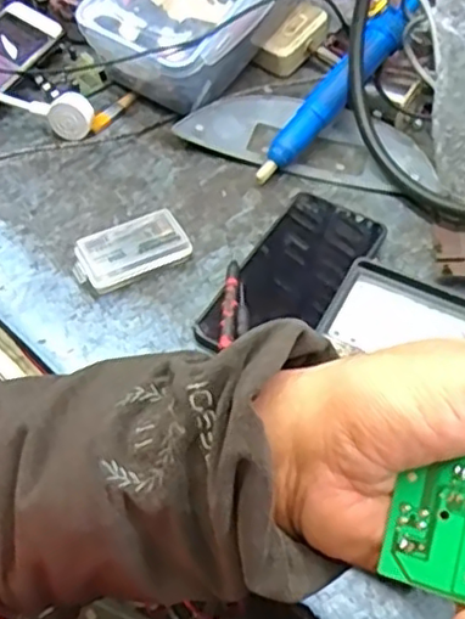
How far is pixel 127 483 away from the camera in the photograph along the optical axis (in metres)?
0.293

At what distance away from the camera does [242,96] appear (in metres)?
0.682

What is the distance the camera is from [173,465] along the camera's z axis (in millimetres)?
286

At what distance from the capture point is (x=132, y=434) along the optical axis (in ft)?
0.986

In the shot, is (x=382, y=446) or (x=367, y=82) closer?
(x=382, y=446)

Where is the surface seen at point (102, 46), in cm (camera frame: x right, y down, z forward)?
(-11.5, -23.1, 64.7)

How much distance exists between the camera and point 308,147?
65.9 cm

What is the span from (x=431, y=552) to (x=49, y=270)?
0.386 meters

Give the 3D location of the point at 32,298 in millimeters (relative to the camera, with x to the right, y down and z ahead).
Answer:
(-152, -9, 552)

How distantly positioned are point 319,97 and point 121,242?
0.706 ft

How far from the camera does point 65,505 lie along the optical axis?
30.3 centimetres

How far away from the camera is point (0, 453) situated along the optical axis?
13.10 inches

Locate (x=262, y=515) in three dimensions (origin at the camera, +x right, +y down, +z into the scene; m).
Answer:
(0.010, 0.073, 0.267)

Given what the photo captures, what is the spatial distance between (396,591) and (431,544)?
0.183 metres

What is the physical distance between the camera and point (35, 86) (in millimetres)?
689

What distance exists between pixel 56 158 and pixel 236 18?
19.3cm

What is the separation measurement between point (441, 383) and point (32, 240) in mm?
411

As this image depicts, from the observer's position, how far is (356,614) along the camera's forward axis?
42.3 cm

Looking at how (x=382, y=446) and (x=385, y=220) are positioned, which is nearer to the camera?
(x=382, y=446)
